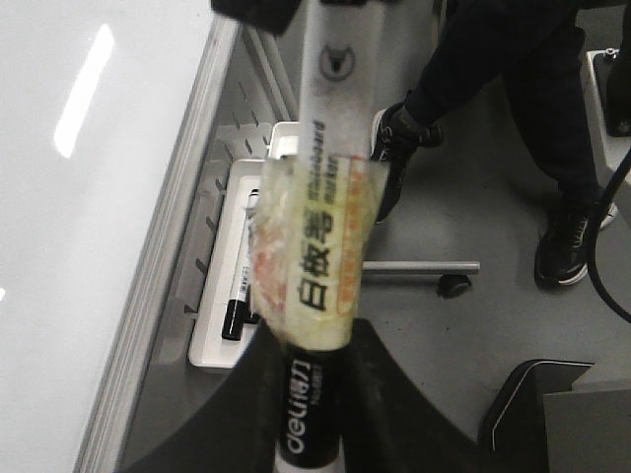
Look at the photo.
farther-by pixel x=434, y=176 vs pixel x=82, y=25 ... 109.2 cm.
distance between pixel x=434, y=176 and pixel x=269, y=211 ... 131.0 cm.
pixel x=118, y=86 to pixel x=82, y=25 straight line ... 3.8 cm.
